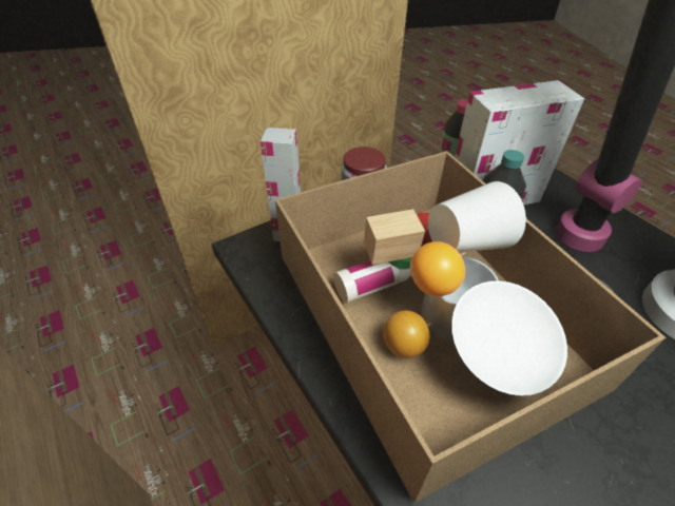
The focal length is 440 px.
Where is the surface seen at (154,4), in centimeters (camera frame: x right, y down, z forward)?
(-32.8, -44.5, 78.2)

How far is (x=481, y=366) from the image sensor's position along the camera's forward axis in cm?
50.6

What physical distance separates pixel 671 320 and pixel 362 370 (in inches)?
17.51

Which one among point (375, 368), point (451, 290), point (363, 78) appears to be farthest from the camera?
point (363, 78)

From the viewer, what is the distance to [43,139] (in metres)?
2.395

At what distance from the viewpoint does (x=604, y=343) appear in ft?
1.775

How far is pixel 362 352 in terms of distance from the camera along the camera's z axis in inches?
18.43

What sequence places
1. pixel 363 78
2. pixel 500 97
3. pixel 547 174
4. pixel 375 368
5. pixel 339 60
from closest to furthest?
pixel 375 368 < pixel 500 97 < pixel 547 174 < pixel 339 60 < pixel 363 78

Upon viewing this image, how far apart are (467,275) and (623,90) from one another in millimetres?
299

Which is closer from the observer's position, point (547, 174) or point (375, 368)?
point (375, 368)

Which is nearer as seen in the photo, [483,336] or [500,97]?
[483,336]

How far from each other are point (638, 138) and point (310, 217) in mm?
458

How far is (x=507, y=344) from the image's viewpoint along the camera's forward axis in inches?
20.74

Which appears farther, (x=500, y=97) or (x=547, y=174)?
(x=547, y=174)

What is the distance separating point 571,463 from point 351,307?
325mm

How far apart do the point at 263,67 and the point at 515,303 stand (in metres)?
0.745

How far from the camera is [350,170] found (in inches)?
28.52

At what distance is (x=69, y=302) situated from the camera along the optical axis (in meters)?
1.618

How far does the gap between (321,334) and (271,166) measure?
9.90 inches

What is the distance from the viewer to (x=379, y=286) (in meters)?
0.634

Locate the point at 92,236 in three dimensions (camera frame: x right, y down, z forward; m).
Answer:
(-1.045, -0.070, 1.862)

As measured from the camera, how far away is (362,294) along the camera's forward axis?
629 millimetres

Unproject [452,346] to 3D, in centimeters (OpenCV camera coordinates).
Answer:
(15.8, 12.7, 59.6)
